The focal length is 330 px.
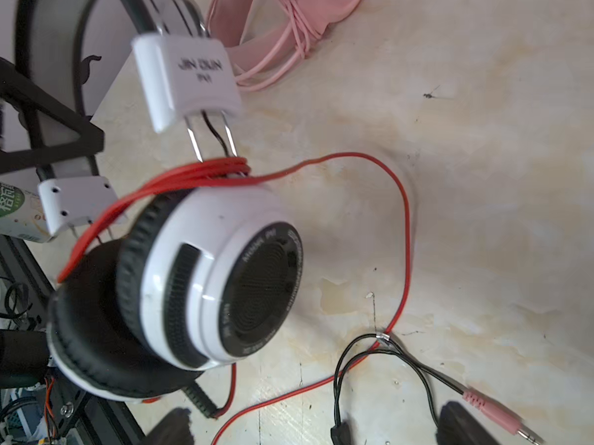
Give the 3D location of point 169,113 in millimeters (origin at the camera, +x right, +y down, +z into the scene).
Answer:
(-50, -40, 135)

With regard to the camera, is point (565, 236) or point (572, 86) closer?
point (565, 236)

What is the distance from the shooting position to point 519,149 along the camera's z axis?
253 millimetres

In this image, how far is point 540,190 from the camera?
23.8 centimetres

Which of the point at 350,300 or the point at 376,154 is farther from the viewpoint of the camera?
the point at 376,154

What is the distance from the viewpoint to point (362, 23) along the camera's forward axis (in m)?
0.371

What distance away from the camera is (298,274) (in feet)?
0.554

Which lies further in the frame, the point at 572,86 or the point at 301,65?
the point at 301,65

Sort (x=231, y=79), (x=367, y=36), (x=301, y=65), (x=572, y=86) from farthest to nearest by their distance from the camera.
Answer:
(x=301, y=65) > (x=367, y=36) > (x=572, y=86) > (x=231, y=79)

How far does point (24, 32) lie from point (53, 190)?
0.294 feet

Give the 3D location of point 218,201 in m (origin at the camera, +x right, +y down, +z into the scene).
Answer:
(-0.032, -0.008, 0.142)

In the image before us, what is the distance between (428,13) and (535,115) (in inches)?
5.95

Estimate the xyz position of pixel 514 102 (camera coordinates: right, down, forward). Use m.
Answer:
(0.179, -0.092, 0.266)

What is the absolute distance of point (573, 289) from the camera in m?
0.211

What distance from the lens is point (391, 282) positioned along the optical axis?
270 millimetres

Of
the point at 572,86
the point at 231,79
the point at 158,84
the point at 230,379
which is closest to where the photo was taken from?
the point at 158,84

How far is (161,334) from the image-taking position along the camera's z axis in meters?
0.140

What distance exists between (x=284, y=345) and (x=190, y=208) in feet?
0.646

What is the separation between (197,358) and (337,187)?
0.693 ft

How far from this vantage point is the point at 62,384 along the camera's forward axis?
1.336ft

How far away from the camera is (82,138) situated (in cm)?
24.3

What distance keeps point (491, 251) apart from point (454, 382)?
3.68 inches

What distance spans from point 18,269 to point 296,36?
557mm
